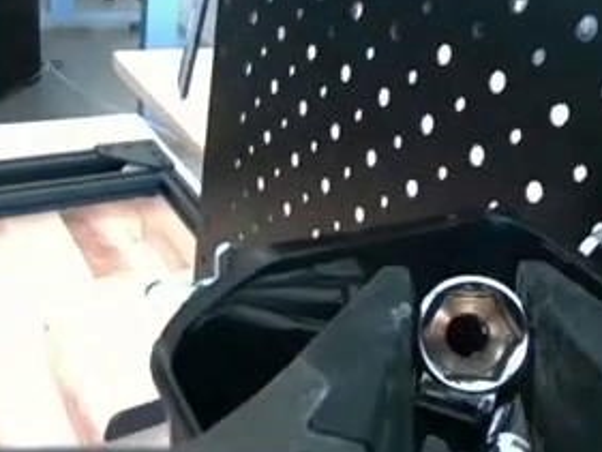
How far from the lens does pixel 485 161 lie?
21.6 cm

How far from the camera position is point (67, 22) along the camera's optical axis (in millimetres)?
3203

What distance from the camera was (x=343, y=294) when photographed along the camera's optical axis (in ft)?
0.55

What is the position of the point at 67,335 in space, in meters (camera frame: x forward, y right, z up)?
(0.513, -0.160, -0.075)

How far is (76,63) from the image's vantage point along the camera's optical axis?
286.2 centimetres

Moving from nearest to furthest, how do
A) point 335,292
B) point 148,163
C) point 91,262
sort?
point 335,292 → point 91,262 → point 148,163

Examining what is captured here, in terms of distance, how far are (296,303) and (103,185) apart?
536mm

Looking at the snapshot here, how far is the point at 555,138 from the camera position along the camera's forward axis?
19.1 cm

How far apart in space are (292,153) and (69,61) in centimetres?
278.5

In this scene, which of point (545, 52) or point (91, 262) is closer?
point (545, 52)

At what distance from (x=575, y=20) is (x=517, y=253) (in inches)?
2.61

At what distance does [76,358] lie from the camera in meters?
0.49

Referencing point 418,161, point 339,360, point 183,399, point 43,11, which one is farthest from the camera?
point 43,11

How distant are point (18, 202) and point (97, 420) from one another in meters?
0.26

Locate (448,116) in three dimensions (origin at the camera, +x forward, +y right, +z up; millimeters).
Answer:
(227, 50, 37)

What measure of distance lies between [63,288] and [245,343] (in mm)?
433

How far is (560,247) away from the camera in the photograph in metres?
0.19

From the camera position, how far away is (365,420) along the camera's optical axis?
0.211ft

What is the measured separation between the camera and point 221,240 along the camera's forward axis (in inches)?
15.52

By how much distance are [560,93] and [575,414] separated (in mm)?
132

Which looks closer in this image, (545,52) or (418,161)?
(545,52)

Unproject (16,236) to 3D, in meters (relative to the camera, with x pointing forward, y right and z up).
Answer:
(0.607, -0.231, -0.008)

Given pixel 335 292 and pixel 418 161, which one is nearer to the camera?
pixel 335 292
